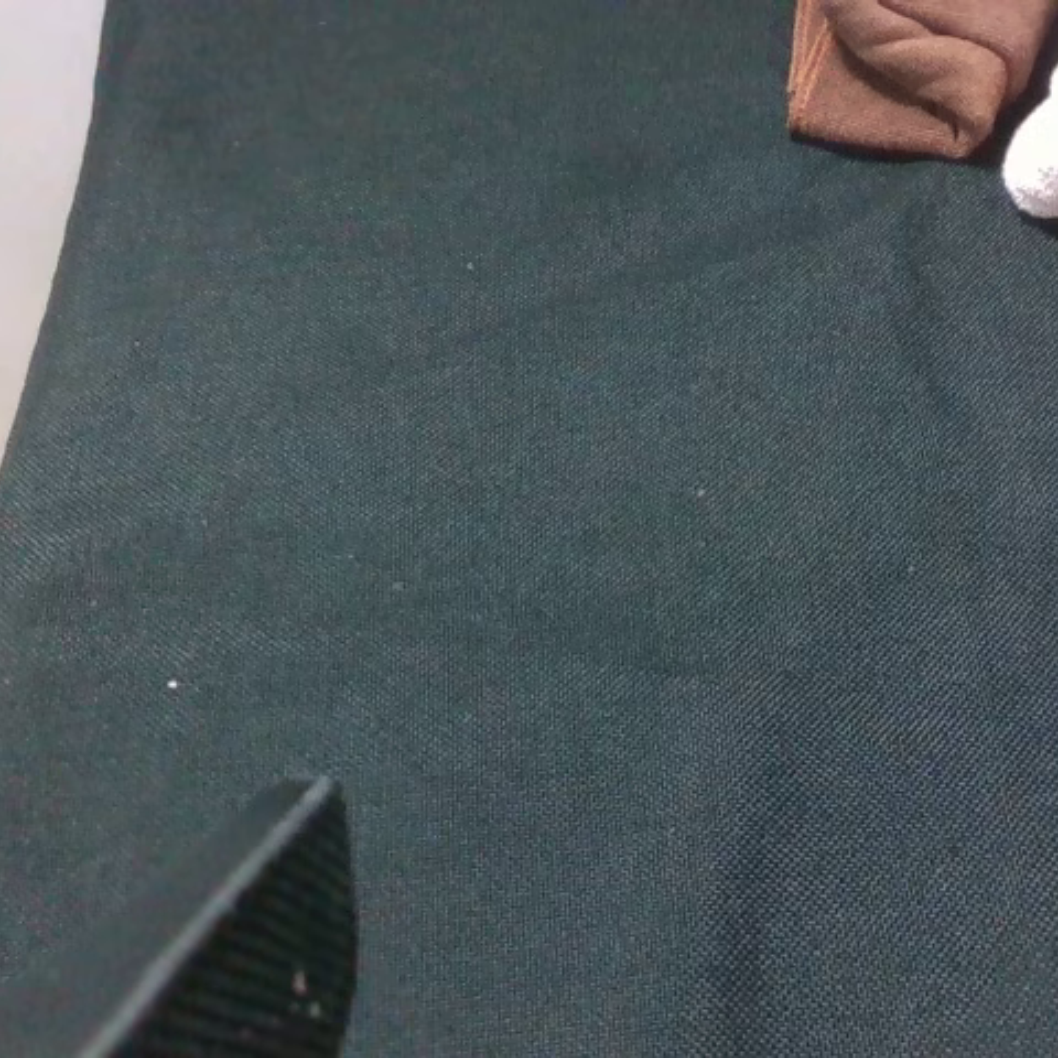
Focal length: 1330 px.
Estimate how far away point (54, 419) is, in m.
0.45
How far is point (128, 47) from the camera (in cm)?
54.9
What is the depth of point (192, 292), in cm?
47.8
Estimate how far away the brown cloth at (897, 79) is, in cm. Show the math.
True size ~ 8.5 cm
Edges: (792, 79), (1028, 79)
Size in the image = 1028 - 792 = 236 px
Depth = focal length * true size / size in the image = 1330 * 8.5 / 236 = 47.9 cm
